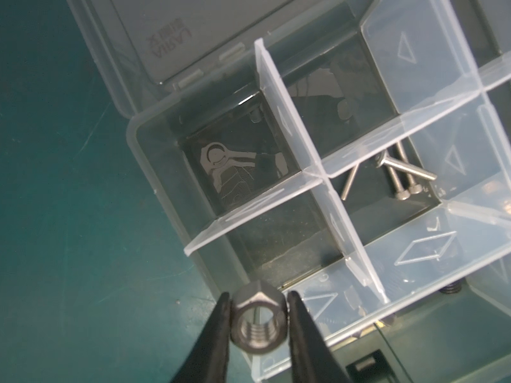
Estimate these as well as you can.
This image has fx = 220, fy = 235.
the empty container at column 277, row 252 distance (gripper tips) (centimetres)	6
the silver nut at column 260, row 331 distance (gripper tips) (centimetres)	1
